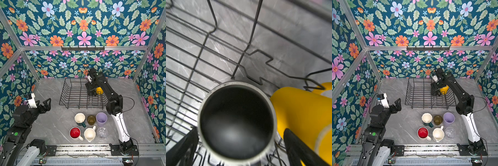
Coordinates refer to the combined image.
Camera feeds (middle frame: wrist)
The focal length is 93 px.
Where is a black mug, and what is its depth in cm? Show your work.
Pixel: (236, 120)
Edge pixels: (197, 116), (276, 128)
Span in the image = √((276 - 197)² + (128 - 116)²) = 80 px
Physical span ≈ 7.6 cm
Distance = focal length × physical span / span in the image = 93 × 7.6 / 80 = 8.8 cm
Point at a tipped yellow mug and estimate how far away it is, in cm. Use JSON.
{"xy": [309, 112], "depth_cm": 9.8}
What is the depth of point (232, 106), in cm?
9.0
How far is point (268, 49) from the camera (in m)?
0.205
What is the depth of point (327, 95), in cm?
21.2
